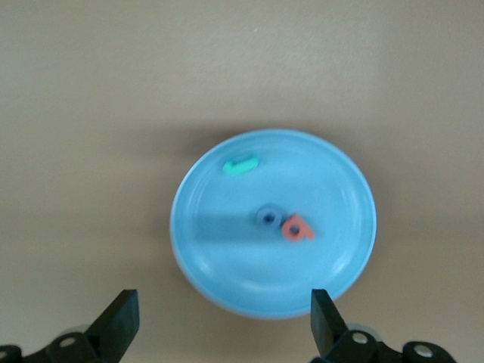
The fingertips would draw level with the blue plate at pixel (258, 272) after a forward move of 14.8cm.
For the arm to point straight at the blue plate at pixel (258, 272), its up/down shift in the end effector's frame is 4.6cm down.
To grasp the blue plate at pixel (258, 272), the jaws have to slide right.
